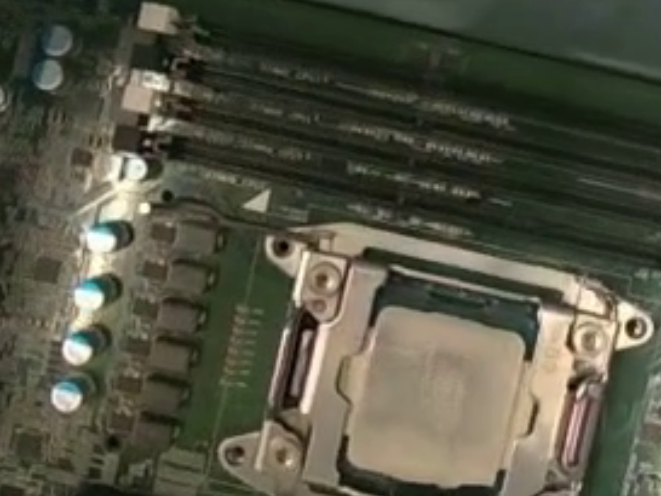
How much distance separates the camera from the point at (x=625, y=44), in cm? Just the number.
20.6
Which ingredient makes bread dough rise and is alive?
Yeast
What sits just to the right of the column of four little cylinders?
A row of dark grey blocks
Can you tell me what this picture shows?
It shows a close-up of a green computer motherboard with a processor held in a metal socket frame, a bank of long dark slots and a column of small blue-and-silver cylinders.
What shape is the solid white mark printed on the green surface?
A triangle
So how far away from us is the cpu cover at (x=444, y=269) in this picture, in cm? Just the number.
24.8
